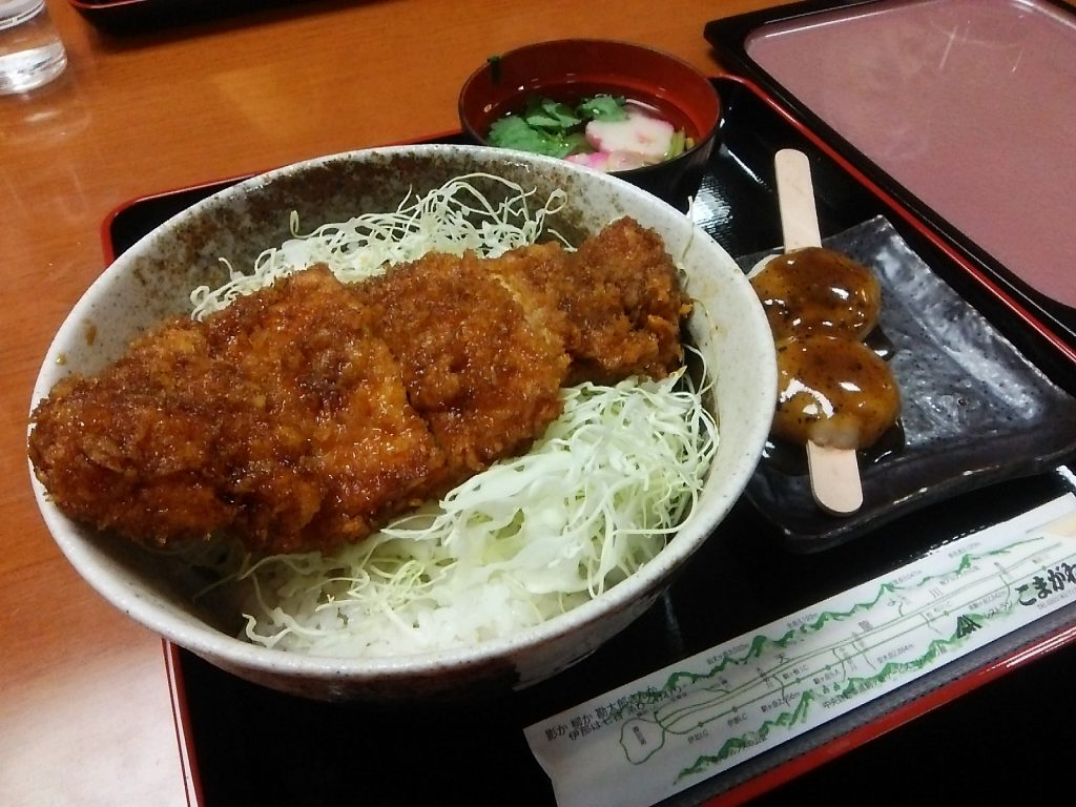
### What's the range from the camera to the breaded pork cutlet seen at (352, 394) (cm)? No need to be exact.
24cm.

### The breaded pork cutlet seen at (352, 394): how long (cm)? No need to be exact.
15cm.

